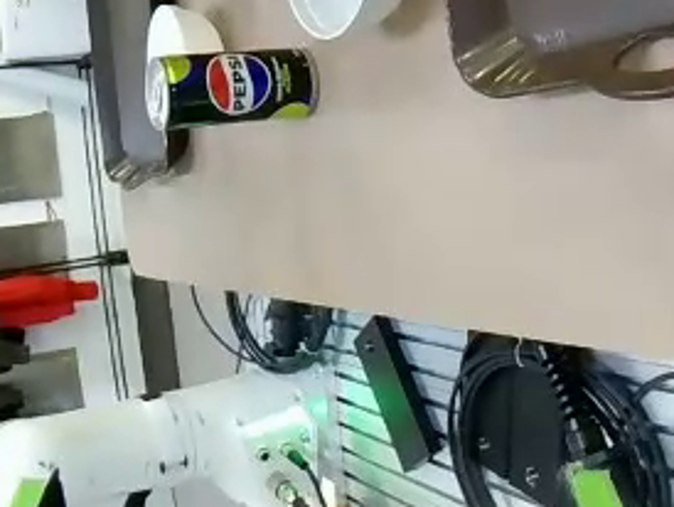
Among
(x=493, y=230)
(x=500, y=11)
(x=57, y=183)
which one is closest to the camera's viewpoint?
(x=500, y=11)

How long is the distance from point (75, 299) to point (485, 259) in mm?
3987

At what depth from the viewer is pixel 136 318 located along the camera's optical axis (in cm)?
444.6

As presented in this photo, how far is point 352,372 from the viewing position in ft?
3.166

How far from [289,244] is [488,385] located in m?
0.199

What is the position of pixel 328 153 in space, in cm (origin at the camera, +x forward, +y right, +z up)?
(63.6, -0.6, 7.1)

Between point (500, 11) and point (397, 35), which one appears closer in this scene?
point (500, 11)

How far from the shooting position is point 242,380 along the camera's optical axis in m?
1.065

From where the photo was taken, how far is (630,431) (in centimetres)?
58.7

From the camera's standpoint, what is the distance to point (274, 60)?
62.1 cm

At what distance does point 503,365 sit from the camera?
68.5cm

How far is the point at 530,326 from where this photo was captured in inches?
18.27

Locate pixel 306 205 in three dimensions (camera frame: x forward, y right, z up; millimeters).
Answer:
(680, -23, 37)

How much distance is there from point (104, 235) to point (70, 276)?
0.268m

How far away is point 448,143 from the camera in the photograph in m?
0.504

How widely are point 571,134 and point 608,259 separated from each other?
0.203 feet

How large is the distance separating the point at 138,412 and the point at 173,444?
0.055 meters

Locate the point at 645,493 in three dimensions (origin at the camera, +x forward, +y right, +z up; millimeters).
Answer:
(576, 214, -165)

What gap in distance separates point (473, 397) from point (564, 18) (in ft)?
1.327

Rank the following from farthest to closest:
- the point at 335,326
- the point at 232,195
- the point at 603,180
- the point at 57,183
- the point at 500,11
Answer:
the point at 57,183 > the point at 335,326 > the point at 232,195 > the point at 500,11 > the point at 603,180

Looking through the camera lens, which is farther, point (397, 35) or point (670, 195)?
point (397, 35)

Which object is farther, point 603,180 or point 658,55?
point 603,180

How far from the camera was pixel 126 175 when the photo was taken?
1.082 m
